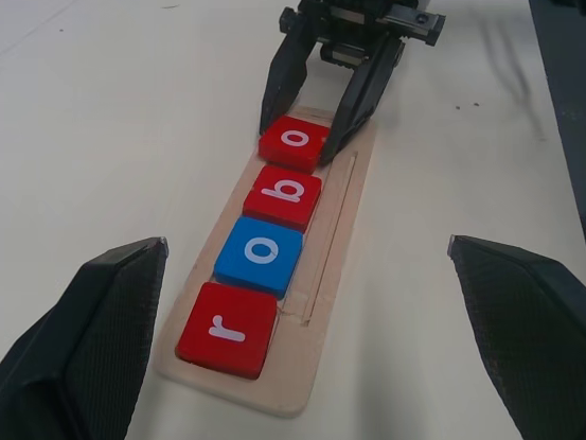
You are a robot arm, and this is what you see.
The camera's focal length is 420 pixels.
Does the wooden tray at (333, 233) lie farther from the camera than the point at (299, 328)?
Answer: yep
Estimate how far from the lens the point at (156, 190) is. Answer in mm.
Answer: 209 millimetres
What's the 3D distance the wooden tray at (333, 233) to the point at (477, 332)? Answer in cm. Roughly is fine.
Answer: 11 centimetres
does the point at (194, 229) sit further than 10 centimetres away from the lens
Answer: yep
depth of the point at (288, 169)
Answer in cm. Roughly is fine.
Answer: 22 centimetres
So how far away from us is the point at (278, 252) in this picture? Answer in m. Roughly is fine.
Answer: 0.18 metres
